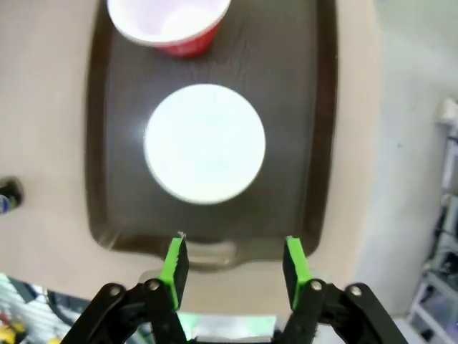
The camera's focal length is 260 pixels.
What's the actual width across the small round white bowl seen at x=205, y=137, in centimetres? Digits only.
11.4

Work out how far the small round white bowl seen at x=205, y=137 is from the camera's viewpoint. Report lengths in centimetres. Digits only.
23.9

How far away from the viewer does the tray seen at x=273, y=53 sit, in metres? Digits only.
0.278

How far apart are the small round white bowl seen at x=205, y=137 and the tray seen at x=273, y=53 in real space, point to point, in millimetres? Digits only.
135

